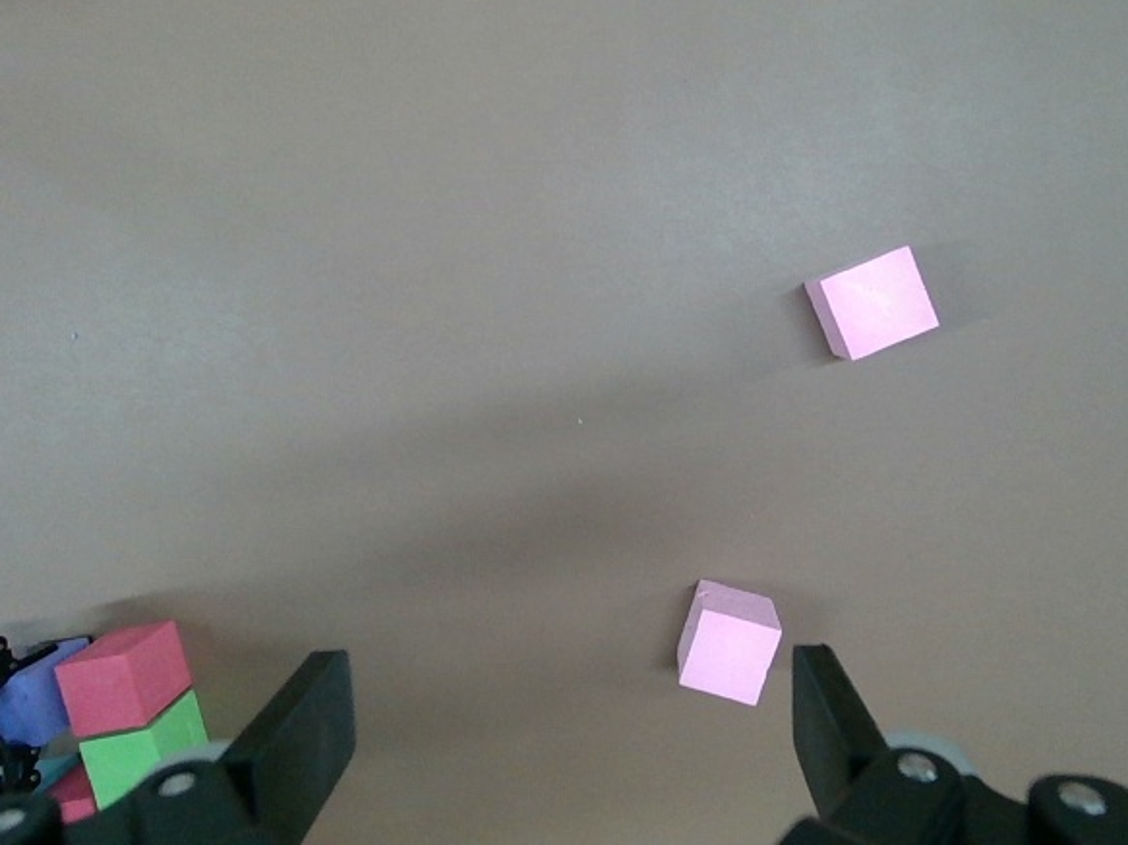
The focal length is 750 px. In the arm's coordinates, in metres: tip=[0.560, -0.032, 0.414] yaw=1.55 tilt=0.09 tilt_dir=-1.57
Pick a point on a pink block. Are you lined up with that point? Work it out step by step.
Pink block: at (875, 304)
Spot straight below the gripper: (651, 397)
Offset right in the image ≈ 0.154 m
Offset up in the image ≈ 0.071 m
Image right, in the arm's axes = (cos(yaw), sin(yaw)) = (cos(1.55), sin(1.55)) = (0.021, 1.000)
Image up, in the arm's axes = (-sin(yaw), cos(yaw)) = (-1.000, 0.021)
Move = offset right · image right + offset up · image up = 0.154 · (0.021, 1.000) + 0.071 · (-1.000, 0.021) = (-0.068, 0.155) m
New position = tip + move = (0.560, -0.032) + (-0.068, 0.155) = (0.492, 0.123) m
Distance to move = √((-0.068)² + 0.155²) = 0.169 m
Lined up (within 0.02 m)? 0.169 ≥ 0.02, so no
